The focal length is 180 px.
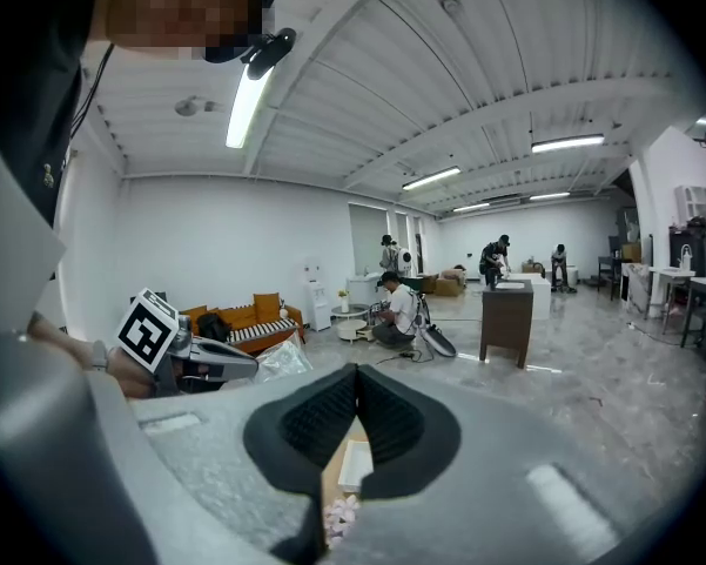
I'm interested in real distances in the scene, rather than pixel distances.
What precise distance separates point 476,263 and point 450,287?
6.237ft

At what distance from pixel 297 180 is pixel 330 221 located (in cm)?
104.4

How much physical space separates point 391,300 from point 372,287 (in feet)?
5.398

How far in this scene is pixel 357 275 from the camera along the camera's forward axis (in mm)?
4088

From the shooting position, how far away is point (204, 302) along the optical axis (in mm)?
2200

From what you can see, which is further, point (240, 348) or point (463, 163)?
point (463, 163)

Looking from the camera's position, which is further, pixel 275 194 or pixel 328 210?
pixel 328 210

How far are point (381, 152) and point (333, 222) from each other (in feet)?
5.423

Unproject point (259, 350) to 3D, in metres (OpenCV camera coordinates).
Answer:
(-1.289, 0.943, 2.201)

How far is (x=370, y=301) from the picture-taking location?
362.7 cm

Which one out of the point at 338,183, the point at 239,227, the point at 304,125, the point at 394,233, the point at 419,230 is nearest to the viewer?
the point at 304,125

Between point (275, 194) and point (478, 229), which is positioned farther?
point (478, 229)

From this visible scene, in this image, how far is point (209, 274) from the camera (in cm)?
224.1

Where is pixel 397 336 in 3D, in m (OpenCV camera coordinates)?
(0.529, 0.646, 2.033)

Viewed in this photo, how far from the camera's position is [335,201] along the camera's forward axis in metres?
3.595

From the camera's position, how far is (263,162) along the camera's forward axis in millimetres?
2373

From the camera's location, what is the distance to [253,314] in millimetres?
2490

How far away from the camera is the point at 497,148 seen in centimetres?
213.8

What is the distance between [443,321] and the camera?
286.0cm

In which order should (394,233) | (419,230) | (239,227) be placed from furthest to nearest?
(419,230) > (394,233) > (239,227)

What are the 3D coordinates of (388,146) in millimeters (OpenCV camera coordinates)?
(557, -2158, 2356)

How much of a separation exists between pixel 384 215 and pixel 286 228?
2903 millimetres

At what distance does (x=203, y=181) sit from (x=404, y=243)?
5.217m
